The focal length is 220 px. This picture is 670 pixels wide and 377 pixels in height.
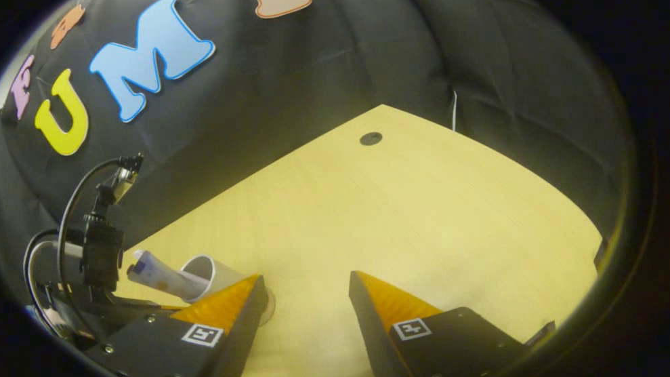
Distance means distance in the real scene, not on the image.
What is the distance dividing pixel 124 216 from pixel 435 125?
990mm

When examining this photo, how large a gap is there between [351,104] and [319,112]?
10.1 cm

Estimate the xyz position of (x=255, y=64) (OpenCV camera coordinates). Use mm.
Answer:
(-181, -343, 420)

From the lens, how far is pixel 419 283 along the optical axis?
22.5 cm

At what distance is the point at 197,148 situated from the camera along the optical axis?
488 mm

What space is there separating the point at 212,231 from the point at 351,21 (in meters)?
0.716

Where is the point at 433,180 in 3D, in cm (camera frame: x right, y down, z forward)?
(16.3, -1.3, 33.4)

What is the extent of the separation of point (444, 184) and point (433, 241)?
0.363 ft

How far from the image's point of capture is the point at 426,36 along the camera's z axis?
44.8 centimetres

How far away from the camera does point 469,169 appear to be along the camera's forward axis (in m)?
0.318

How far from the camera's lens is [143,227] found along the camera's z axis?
0.533 meters

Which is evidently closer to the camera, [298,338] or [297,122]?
[298,338]

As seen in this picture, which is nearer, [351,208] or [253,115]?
[351,208]

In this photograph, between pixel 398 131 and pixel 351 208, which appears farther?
pixel 398 131

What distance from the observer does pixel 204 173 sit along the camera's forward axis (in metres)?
0.536

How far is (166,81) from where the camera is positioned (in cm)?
35.1

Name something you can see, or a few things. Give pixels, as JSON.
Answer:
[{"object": "cup", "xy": [209, 269]}, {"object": "coaster", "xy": [269, 305]}]

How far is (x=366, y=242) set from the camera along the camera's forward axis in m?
0.298
